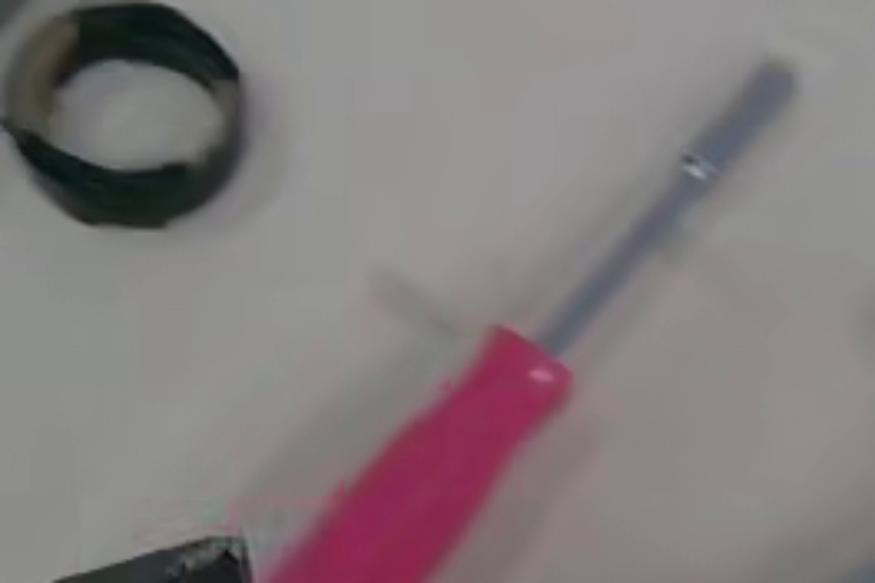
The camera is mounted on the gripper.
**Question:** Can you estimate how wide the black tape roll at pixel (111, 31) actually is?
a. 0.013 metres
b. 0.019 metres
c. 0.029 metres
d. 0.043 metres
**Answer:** d

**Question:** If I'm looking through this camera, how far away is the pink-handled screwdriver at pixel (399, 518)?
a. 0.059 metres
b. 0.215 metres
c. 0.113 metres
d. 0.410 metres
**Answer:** b

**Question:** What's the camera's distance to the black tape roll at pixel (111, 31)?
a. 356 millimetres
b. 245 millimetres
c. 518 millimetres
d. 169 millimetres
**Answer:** b

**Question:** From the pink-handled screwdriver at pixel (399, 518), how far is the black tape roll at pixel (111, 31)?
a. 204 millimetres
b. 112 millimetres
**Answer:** b

